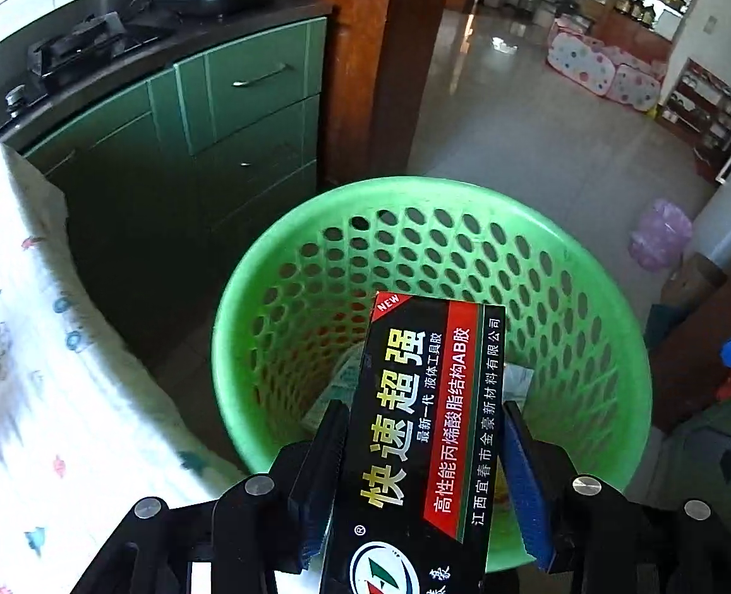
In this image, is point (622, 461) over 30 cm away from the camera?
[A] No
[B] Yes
A
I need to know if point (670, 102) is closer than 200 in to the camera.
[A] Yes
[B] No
A
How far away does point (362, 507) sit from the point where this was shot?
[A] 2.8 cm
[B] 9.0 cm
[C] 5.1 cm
B
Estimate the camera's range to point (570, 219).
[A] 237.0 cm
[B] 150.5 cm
B
